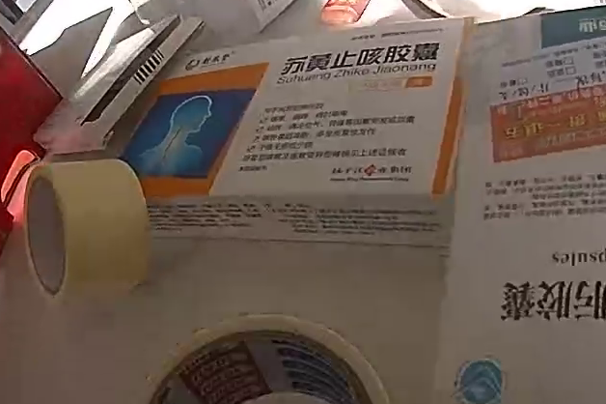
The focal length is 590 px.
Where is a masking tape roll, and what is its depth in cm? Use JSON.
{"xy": [84, 218], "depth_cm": 17.3}
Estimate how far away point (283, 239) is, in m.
0.190
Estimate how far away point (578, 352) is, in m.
0.107
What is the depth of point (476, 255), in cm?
12.7
